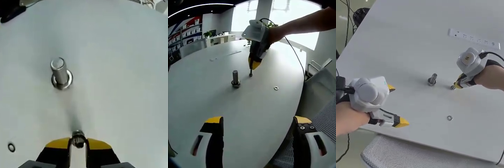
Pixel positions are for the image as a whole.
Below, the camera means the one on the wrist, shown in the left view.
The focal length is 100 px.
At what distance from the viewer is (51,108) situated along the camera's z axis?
0.527 ft

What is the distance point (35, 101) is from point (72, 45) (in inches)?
5.42

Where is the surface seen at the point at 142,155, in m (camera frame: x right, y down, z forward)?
(0.125, 0.139, 0.143)

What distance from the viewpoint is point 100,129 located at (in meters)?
0.156

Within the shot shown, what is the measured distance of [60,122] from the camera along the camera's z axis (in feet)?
0.506

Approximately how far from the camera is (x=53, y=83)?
0.160 meters

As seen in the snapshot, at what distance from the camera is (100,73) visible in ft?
0.627

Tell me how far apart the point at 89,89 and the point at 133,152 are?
0.493 ft

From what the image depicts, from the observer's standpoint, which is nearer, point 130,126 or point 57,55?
point 130,126

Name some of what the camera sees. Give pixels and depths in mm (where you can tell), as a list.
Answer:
- small washer (78, 139)
- large upright bolt (60, 75): 129 mm

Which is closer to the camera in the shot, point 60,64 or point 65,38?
point 60,64

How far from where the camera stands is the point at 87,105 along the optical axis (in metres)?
0.168

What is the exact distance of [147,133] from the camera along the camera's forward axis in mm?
159

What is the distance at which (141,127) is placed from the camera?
163 millimetres

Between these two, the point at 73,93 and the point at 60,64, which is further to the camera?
the point at 73,93

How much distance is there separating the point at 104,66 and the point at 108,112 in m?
0.088

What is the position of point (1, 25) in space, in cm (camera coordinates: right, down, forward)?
(-29.6, -23.3, 23.3)

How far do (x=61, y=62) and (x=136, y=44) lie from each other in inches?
8.88
